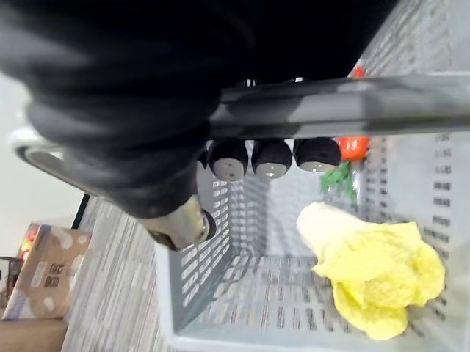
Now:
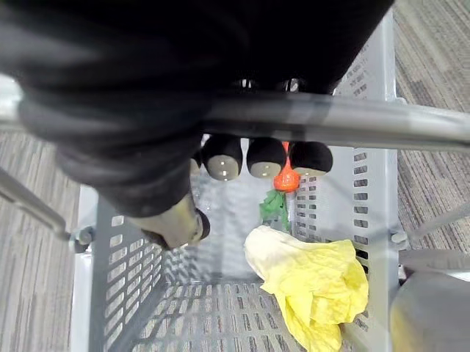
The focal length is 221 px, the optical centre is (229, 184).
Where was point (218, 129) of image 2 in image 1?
on the gripper
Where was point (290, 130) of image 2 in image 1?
on the gripper
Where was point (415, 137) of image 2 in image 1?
moved
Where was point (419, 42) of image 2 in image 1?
out of view
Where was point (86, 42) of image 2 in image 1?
on the gripper
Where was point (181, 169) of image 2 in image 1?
on the gripper
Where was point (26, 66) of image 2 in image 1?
on the gripper
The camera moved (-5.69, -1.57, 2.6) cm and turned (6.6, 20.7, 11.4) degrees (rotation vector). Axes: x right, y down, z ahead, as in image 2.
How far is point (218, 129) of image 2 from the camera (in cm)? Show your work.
In image 1: it moves with the camera, so can't triangulate
Depth ≈ 7.9 cm
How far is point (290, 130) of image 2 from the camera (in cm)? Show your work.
In image 1: it moves with the camera, so can't triangulate
Depth ≈ 7.8 cm
